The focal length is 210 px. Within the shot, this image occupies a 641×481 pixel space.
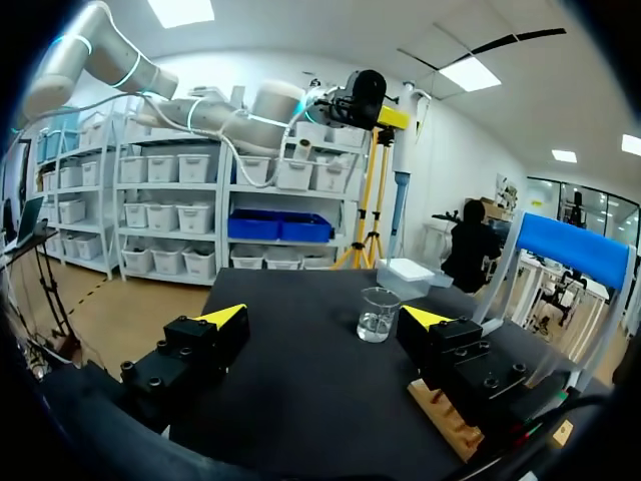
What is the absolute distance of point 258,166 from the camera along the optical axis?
157.8 centimetres

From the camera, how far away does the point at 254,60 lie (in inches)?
66.48

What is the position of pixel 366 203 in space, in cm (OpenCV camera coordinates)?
(34.8, -25.0, 173.9)

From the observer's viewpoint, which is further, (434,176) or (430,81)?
(434,176)

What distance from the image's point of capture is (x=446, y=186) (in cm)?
270.9

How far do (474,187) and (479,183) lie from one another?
189mm

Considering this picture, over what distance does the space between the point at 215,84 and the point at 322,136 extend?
4.679 feet

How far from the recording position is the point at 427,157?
252.0 cm

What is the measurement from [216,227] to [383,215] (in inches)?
73.16

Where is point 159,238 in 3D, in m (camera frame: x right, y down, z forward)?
(-1.667, 0.053, 1.664)

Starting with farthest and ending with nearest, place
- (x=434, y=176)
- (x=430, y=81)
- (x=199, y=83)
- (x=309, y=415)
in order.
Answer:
(x=434, y=176) > (x=430, y=81) > (x=199, y=83) > (x=309, y=415)

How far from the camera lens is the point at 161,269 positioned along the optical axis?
1.522 meters

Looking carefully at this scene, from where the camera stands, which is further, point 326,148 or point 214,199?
point 214,199

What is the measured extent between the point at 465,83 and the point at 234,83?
2.720 meters

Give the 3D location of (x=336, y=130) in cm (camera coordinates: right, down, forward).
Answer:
(9.7, -86.9, 163.8)

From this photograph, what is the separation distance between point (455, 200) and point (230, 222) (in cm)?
307.1

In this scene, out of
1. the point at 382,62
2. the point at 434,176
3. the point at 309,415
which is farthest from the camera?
the point at 434,176

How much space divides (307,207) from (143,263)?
1.812 m

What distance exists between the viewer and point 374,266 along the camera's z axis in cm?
248.4

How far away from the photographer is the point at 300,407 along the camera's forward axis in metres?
0.187

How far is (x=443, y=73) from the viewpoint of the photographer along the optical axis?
165.5 cm

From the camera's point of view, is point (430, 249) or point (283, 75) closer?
point (283, 75)

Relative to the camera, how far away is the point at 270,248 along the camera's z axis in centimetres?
194.3
